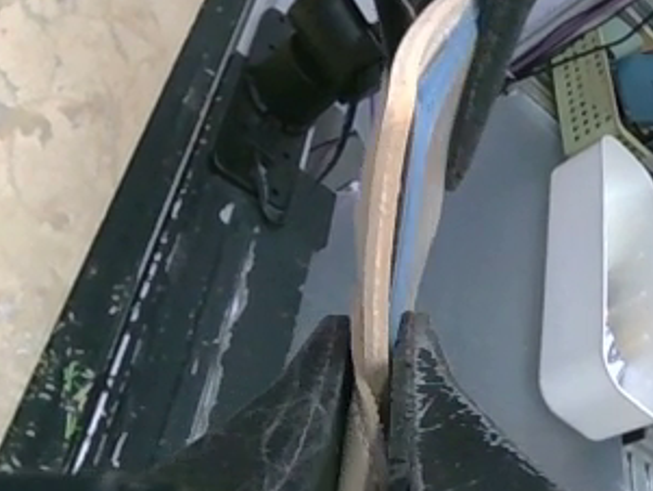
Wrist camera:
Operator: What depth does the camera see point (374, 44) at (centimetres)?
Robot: 59.1 centimetres
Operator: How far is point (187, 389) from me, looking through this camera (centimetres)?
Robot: 53.8 centimetres
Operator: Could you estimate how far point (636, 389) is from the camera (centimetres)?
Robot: 79.7 centimetres
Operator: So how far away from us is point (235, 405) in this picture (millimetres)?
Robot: 553 millimetres
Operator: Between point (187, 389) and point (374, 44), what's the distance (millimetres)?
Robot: 264 millimetres
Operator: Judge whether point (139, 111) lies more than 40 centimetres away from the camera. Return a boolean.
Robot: True
